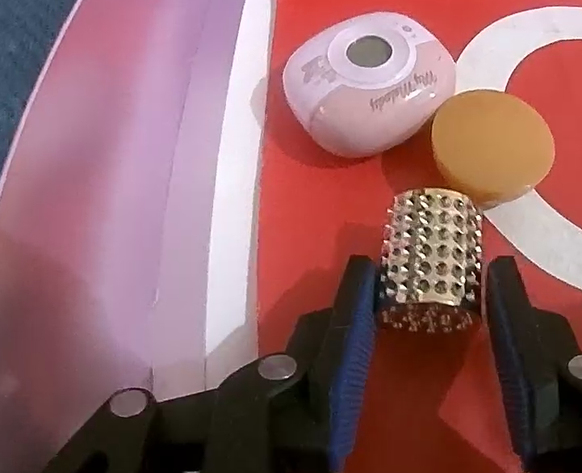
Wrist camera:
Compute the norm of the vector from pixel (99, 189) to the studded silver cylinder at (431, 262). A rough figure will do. roughly 8 cm
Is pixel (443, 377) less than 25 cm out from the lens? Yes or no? Yes
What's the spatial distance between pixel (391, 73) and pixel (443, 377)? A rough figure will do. Best guess: 9 cm.
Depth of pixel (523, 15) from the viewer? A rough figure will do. It's roughly 17 cm from the lens.
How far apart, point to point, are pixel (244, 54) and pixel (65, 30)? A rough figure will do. Around 9 cm.
